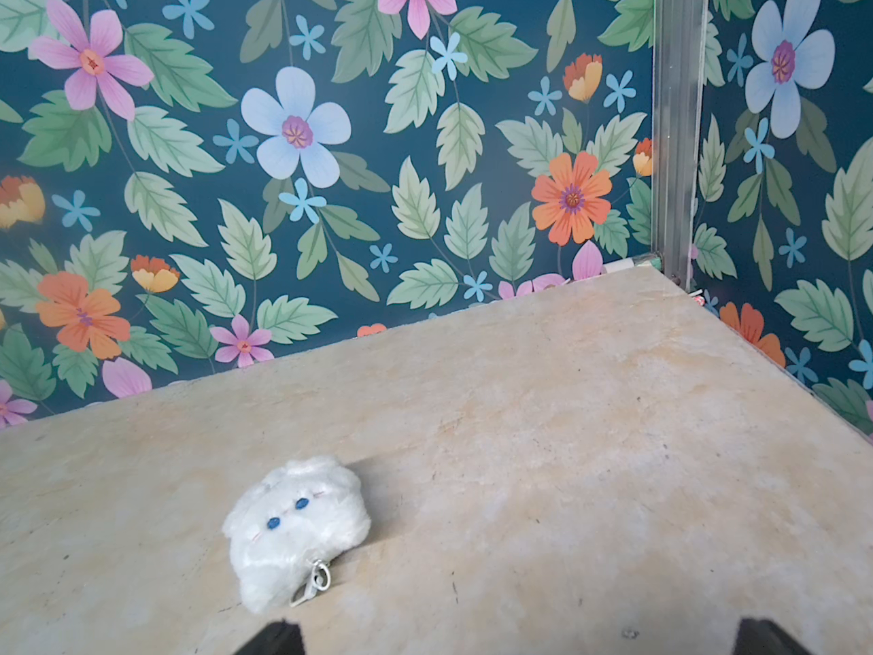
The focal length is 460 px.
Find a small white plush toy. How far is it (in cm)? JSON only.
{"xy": [296, 525], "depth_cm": 23.4}
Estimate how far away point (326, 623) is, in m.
0.23
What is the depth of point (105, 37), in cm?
36.0
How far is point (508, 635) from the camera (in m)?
0.21
